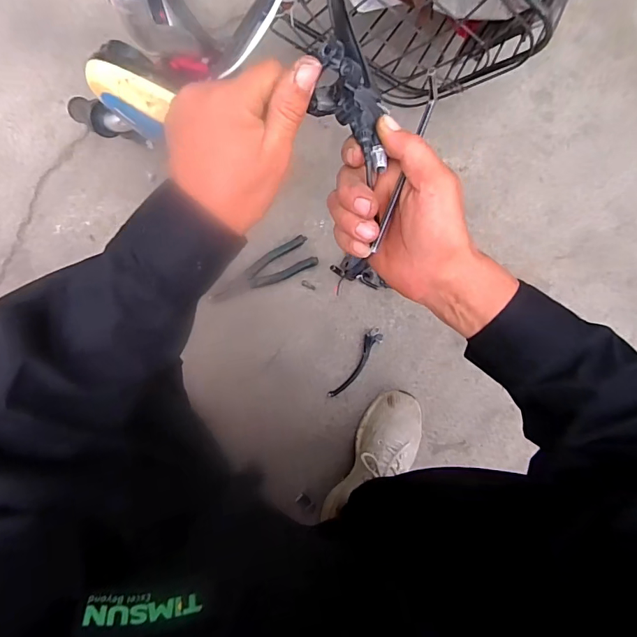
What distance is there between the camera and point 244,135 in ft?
0.839

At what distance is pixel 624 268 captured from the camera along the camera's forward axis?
0.727 metres

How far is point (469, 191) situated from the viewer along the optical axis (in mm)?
728

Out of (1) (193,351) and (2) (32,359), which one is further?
(1) (193,351)

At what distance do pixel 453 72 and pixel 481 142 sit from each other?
0.399ft

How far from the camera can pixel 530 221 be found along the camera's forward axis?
724 mm

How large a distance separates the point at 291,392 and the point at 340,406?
0.293ft

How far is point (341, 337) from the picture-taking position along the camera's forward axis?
729 mm

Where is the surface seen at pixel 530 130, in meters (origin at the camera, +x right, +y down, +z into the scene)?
(0.362, -0.320, 0.721)

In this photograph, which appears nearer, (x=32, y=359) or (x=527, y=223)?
(x=32, y=359)

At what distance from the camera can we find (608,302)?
0.734 metres

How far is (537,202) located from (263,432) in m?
0.620

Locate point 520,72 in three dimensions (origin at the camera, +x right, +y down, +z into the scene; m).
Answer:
(0.332, -0.405, 0.696)

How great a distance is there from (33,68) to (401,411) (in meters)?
0.823

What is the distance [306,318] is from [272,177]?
1.535 ft

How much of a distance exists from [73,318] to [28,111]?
2.034 feet

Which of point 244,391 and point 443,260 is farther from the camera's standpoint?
point 244,391

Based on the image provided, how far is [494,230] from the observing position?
72.6 cm

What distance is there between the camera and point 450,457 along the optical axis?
738 millimetres

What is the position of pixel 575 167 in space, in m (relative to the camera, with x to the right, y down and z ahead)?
(0.441, -0.258, 0.723)

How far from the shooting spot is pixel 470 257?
28.9cm
